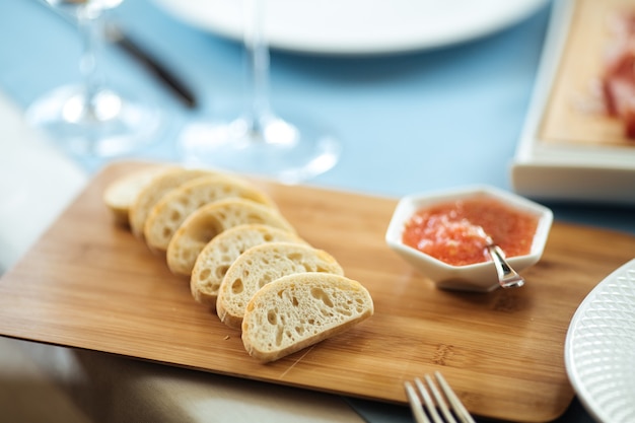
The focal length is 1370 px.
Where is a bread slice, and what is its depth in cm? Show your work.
Location: (215, 226)
Endpoints: (166, 252), (270, 207)
Span in the image = √((270 − 166)² + (252 − 207)²) = 113 px
Actual span ≈ 6.1 cm
Depth = focal length × actual span / span in the image = 1370 × 6.1 / 113 = 74.0 cm
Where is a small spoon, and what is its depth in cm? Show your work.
Location: (501, 264)
Endpoints: (479, 226), (515, 287)
Span in the image = √((515 − 479)² + (287 − 226)²) = 71 px
Actual span ≈ 3.6 cm
Depth = focal length × actual span / span in the image = 1370 × 3.6 / 71 = 69.5 cm
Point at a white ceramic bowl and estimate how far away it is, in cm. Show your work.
Location: (475, 271)
Endpoints: (385, 240), (548, 234)
Span in the image = √((548 − 385)² + (240 − 234)²) = 163 px
Actual span ≈ 8.5 cm
Depth = focal length × actual span / span in the image = 1370 × 8.5 / 163 = 71.4 cm
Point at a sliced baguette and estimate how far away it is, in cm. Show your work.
Location: (192, 202)
Endpoints: (144, 226), (245, 182)
Span in the image = √((245 − 144)² + (226 − 182)²) = 110 px
Actual span ≈ 6.2 cm
Depth = focal length × actual span / span in the image = 1370 × 6.2 / 110 = 77.2 cm
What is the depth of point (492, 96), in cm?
95.4
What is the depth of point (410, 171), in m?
0.874
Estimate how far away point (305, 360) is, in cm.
66.7
